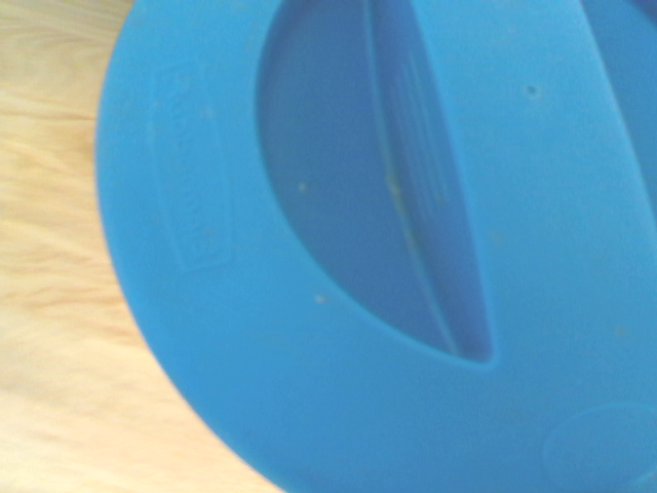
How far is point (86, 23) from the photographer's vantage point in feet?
1.287

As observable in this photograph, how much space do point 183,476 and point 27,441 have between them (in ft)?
0.312

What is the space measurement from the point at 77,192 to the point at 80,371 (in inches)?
4.27

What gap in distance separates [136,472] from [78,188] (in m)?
0.175

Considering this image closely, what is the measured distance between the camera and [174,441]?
0.378 metres

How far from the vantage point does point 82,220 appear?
0.382 meters

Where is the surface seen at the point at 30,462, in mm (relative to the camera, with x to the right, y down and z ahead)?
(-178, 132, 373)

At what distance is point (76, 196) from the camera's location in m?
0.383

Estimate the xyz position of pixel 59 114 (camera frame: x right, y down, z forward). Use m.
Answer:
(-0.165, -0.077, 0.384)

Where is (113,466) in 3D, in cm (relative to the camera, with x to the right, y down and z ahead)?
(-12.9, 13.5, 37.5)

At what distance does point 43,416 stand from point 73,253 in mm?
99

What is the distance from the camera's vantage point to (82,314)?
0.381 m

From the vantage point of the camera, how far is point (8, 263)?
379 mm

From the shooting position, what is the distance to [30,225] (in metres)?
0.379

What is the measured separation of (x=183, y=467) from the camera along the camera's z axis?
0.376 m

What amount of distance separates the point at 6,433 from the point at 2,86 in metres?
0.209

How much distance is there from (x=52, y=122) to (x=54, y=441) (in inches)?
7.55

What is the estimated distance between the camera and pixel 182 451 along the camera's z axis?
37.8 cm
